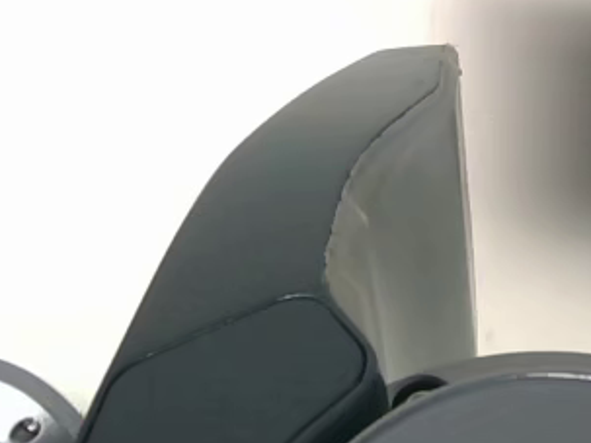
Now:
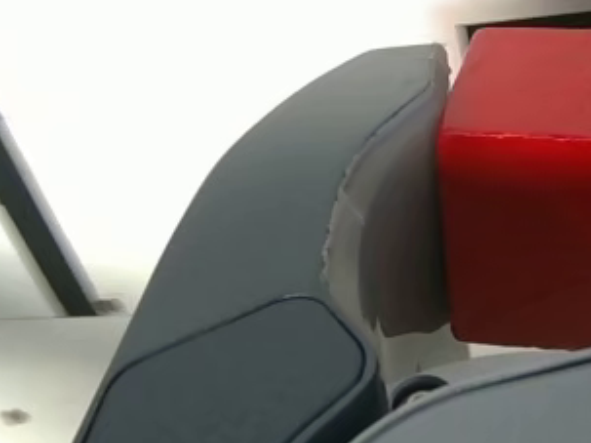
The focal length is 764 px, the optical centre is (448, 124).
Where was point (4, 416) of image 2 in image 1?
out of view
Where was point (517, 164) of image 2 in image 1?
out of view
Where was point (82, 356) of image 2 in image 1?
out of view
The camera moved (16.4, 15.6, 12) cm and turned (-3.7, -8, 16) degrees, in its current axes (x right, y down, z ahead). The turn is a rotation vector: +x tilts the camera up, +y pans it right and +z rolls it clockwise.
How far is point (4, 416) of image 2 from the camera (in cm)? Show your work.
Match in image 1: out of view, so can't triangulate
Depth by eye: about 36.0 cm
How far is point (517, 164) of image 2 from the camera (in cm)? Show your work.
Match in image 1: out of view, so can't triangulate
Depth by eye: about 10.6 cm
